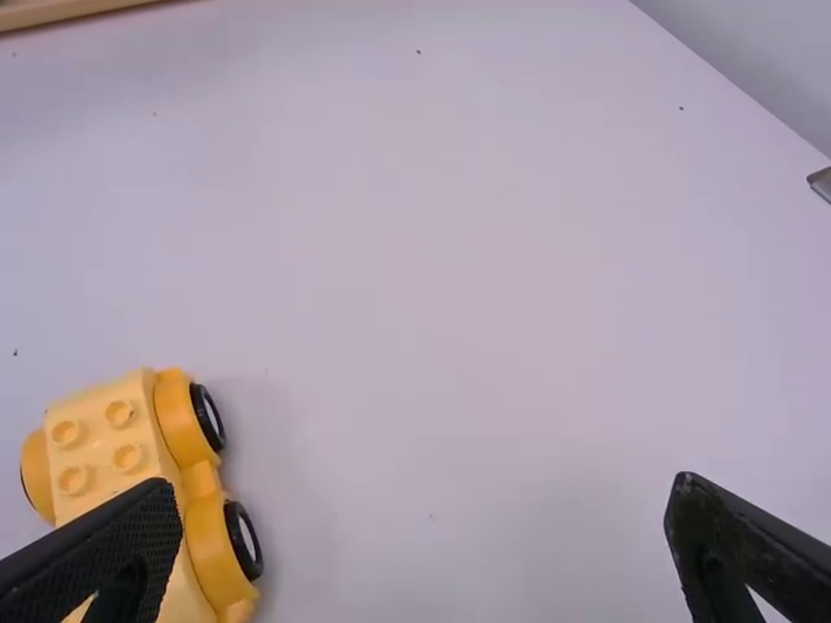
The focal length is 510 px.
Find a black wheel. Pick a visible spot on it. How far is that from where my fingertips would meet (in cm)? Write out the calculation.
Where the fingertips would meet: at (420, 504), depth ≈ 9.5 cm
Black wheel: at (240, 528), depth ≈ 16.9 cm
Forward = object depth - fingertip depth = 16.9 - 9.5 = 7.4 cm
Right of the fingertips ≈ -6.0 cm
Down from the fingertips ≈ 3.6 cm
Distance = √(forward² + right² + down²) = √(7.4² + (-6.0)² + 3.6²) = 10.2 cm
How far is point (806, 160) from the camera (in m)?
0.303
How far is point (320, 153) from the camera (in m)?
0.286
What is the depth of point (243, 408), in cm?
20.9
